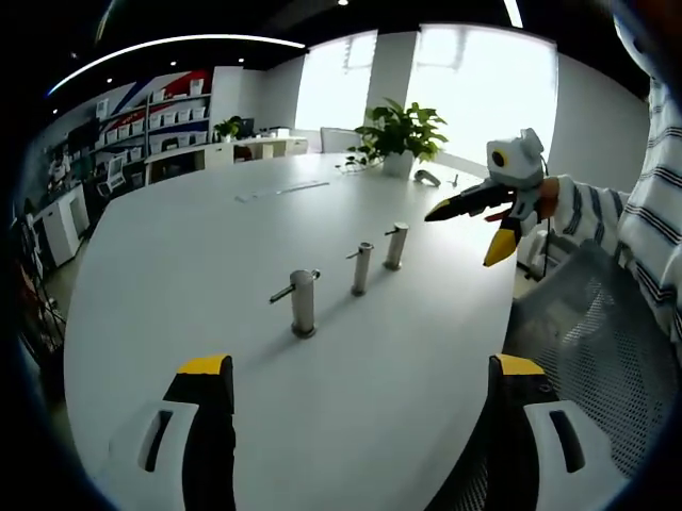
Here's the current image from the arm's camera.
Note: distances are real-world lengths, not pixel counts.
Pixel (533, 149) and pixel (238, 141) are 340.5 cm apart.
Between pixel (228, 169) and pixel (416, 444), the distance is 104.4 cm.
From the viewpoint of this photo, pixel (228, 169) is 80.3 cm away.
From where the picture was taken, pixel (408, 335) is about 22.1 cm away.
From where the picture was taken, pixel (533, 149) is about 18.5 cm away.
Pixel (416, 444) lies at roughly 12.5 cm from the camera.
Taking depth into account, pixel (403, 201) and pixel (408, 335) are 46.7 cm apart.
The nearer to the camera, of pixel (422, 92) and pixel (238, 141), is pixel (422, 92).
